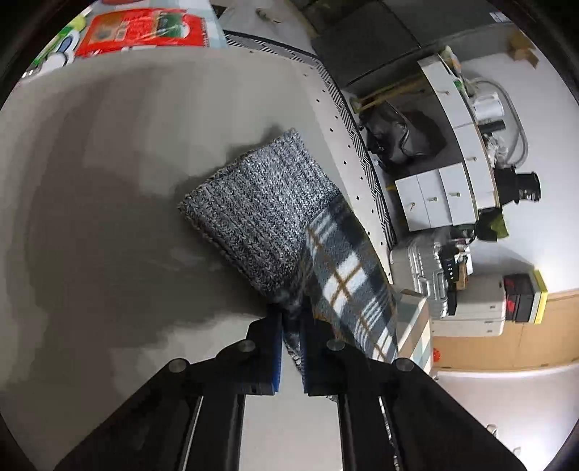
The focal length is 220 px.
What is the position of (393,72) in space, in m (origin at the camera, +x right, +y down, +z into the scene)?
(0.637, -1.063, 0.928)

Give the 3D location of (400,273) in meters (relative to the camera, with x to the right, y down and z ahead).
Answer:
(0.652, 0.146, 1.183)

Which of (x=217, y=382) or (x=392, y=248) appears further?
(x=392, y=248)

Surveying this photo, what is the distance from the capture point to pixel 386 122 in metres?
1.12

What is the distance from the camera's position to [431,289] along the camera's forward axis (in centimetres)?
106.0

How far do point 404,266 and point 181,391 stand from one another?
1.30m

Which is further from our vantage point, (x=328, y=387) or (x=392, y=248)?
(x=392, y=248)

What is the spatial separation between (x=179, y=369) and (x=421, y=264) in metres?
1.27

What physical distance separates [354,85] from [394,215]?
89.5 centimetres

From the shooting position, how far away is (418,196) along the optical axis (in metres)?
1.15

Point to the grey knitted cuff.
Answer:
(253,210)

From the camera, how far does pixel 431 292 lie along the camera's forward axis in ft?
3.50

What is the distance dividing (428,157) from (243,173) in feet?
4.49

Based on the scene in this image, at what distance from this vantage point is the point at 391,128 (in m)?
1.12

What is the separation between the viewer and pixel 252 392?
0.06m

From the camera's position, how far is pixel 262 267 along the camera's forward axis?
11.9 centimetres

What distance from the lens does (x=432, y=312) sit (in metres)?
1.09

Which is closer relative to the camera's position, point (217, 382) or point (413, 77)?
point (217, 382)
